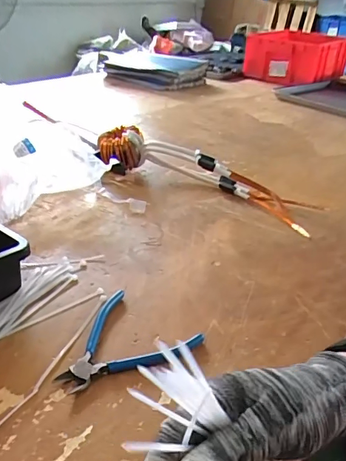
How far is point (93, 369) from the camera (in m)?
0.430
